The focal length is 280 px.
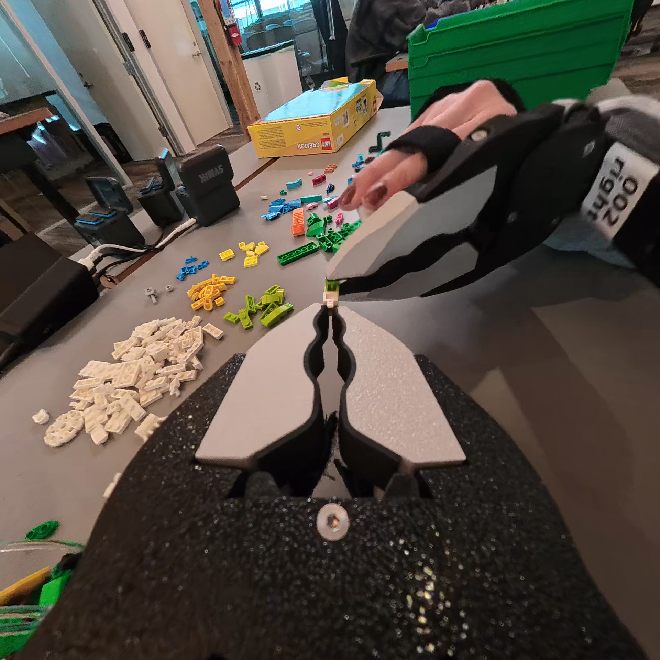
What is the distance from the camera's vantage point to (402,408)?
0.076 meters

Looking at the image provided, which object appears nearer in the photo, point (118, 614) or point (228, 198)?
point (118, 614)

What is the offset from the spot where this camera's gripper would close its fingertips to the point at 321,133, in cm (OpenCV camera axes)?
(-1.5, -35.7, 37.4)

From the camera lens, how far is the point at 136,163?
411.0 cm

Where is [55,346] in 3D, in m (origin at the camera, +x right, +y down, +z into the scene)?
(-0.291, 0.018, 0.294)

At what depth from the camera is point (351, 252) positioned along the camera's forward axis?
13.9cm

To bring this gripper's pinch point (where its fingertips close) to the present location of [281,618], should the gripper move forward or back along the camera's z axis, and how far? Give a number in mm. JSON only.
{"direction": "back", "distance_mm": 104}

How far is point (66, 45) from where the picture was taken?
10.771ft

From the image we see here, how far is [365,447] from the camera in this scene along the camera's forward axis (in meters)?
0.068

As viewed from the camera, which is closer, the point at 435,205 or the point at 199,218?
the point at 435,205

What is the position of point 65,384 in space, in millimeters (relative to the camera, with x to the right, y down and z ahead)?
(-241, 50, 253)

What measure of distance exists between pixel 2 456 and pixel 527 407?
0.375m

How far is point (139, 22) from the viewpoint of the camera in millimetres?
3165

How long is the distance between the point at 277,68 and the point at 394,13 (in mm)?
2929

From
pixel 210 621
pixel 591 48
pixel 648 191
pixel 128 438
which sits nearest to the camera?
pixel 210 621

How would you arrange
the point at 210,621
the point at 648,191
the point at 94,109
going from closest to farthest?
the point at 210,621 → the point at 648,191 → the point at 94,109

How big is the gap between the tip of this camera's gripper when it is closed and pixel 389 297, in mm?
42

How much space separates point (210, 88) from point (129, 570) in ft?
18.700

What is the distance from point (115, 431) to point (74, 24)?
5.248m

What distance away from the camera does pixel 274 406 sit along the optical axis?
2.98 inches

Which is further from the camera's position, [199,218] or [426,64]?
[426,64]

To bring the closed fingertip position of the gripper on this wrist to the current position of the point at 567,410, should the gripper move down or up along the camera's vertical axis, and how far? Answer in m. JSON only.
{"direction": "down", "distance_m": 0.056}

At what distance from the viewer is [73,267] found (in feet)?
1.031

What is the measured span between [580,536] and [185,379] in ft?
0.840

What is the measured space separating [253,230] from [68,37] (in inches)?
205.26

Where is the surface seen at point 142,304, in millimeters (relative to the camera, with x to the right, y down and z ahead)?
(-215, -30, 317)

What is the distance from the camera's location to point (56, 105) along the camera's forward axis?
2913 millimetres
